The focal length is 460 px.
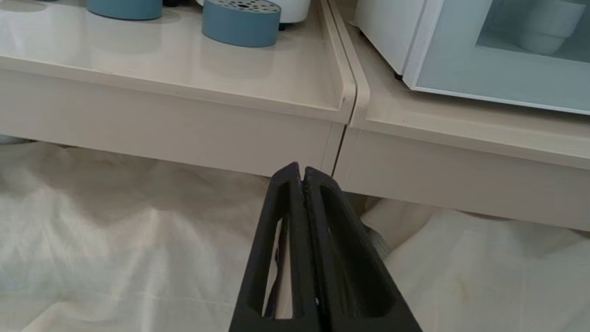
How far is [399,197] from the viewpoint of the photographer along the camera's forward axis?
60.1 centimetres

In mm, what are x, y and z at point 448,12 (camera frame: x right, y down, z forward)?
(181, -182, 573)

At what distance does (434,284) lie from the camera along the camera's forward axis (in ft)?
2.62

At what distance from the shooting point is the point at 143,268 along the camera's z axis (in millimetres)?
757

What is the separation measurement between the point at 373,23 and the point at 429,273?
0.43 meters

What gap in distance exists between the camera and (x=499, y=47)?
606 mm

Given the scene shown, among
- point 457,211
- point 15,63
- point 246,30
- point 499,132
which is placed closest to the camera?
point 15,63

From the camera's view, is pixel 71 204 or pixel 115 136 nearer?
pixel 115 136

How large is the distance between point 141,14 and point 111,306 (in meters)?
0.49

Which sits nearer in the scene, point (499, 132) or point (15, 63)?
point (15, 63)

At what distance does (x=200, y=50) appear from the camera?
63.9 cm

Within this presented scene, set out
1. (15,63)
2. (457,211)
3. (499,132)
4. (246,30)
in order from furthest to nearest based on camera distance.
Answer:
(457,211) > (246,30) > (499,132) > (15,63)

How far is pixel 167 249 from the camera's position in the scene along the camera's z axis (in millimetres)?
757

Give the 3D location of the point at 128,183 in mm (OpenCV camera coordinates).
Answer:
(-299, 30, 812)

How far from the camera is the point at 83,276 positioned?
30.37 inches

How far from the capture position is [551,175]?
1.898ft

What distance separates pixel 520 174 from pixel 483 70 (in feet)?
0.46

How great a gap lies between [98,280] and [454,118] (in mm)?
624

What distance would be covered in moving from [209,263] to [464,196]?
1.394ft

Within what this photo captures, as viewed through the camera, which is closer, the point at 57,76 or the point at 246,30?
the point at 57,76

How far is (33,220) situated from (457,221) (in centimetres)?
70.5

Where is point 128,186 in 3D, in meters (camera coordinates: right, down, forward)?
(-0.296, 0.036, 0.803)

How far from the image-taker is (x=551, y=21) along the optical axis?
1.965 feet
